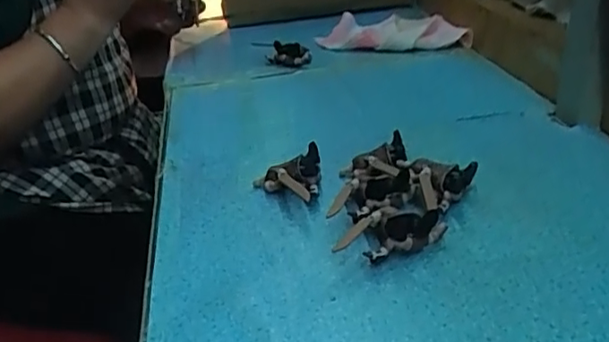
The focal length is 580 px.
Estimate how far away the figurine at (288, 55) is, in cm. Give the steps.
Edges: (265, 56), (311, 61)
Real size ≈ 6.0 cm
Size in the image = √((311 − 265)² + (61 − 56)²) = 46 px
Depth = focal length × real size ÷ size in the image = 580 × 6.0 ÷ 46 = 75.7 cm
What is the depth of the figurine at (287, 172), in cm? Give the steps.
Edges: (253, 187), (317, 147)
Real size ≈ 6.4 cm
Size in the image = √((317 − 253)² + (187 − 147)²) = 75 px
Depth = focal length × real size ÷ size in the image = 580 × 6.4 ÷ 75 = 49.5 cm
